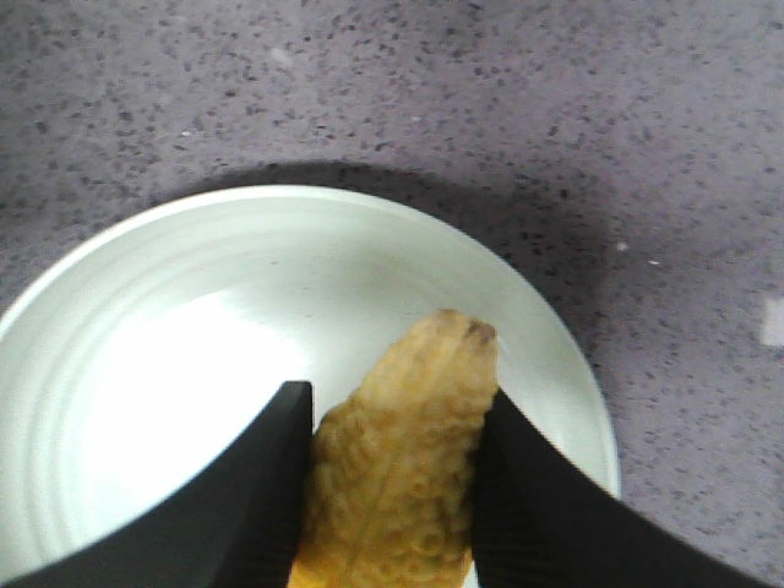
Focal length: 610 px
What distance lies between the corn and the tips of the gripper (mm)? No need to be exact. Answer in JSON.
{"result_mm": 33}
